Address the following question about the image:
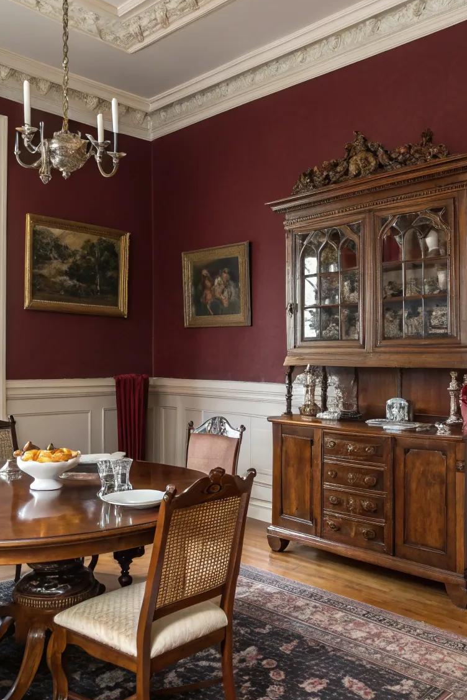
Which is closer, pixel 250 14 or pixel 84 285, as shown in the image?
pixel 250 14

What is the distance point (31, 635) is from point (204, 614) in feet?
2.49

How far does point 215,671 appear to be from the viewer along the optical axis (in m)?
2.72

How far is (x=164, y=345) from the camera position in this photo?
6.28 meters

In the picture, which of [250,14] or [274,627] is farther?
[250,14]

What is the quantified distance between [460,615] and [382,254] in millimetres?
2121

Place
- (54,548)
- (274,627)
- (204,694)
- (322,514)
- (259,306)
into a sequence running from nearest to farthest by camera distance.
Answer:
1. (54,548)
2. (204,694)
3. (274,627)
4. (322,514)
5. (259,306)

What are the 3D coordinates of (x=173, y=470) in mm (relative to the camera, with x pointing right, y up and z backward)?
(-297, -600, -3211)

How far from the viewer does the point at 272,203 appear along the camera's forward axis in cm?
467

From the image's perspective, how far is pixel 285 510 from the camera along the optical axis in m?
4.38

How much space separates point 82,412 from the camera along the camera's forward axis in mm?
5768

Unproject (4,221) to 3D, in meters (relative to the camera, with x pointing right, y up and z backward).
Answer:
(-1.83, 1.02, -5.24)

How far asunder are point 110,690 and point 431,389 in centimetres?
259

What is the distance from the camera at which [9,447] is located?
154 inches

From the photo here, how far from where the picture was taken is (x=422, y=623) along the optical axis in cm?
318

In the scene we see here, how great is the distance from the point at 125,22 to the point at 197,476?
3.59 metres

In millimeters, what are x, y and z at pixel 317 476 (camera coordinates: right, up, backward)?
(544, -827, -4154)

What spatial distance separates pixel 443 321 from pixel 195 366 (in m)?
2.78

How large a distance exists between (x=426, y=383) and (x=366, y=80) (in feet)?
7.26

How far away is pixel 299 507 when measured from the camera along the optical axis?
428 centimetres

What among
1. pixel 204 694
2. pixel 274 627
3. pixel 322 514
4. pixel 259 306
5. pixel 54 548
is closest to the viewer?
pixel 54 548

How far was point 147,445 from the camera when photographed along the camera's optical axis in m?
6.42
